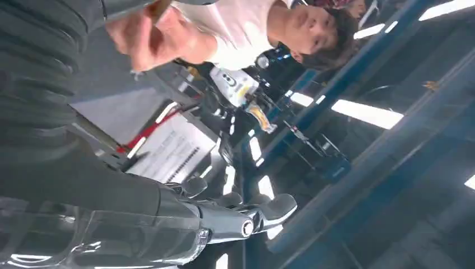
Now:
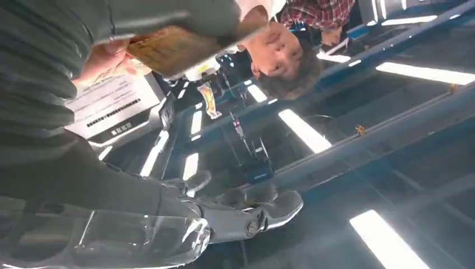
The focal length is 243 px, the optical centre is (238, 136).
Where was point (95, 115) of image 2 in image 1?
[167, 175]
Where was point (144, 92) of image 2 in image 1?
[199, 139]
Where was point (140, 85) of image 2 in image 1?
[194, 134]
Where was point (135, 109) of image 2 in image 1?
[197, 158]
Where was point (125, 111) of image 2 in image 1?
[190, 163]
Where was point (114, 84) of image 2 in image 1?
[174, 143]
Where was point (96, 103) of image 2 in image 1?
[164, 164]
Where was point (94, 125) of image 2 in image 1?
hidden
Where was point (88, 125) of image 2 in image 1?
hidden
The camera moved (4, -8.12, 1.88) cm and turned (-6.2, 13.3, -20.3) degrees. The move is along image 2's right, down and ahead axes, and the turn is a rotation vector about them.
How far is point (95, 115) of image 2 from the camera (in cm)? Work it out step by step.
Same point in image 1: (167, 175)
Lens distortion: small
Without the rotation = (167, 175) rotated by (6.2, -13.3, 20.3) degrees = (96, 111)
Shift in y = 111 - 115 = -4 px, too small to triangulate
Depth ~ 504.2 cm
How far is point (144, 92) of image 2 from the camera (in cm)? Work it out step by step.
Same point in image 1: (199, 139)
Lens distortion: small
Without the rotation = (199, 139) rotated by (6.2, -13.3, 20.3) degrees = (145, 87)
Shift in y = 87 - 92 = -5 px, too small to triangulate
Depth ~ 529.3 cm
